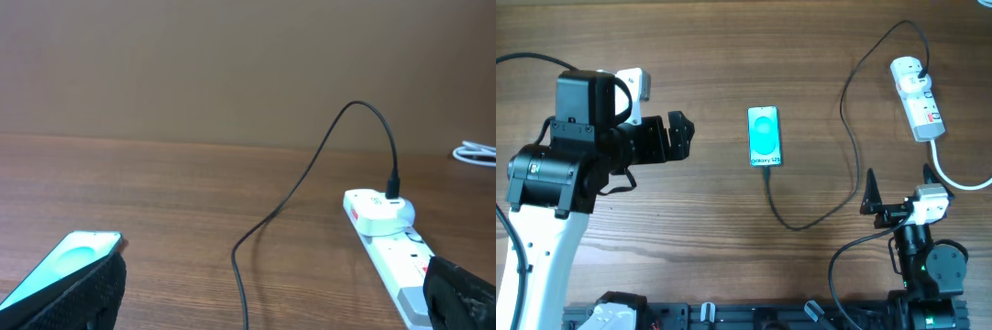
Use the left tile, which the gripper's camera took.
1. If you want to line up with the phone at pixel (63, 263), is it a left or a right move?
My answer: left.
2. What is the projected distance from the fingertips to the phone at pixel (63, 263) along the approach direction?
0.181 metres or so.
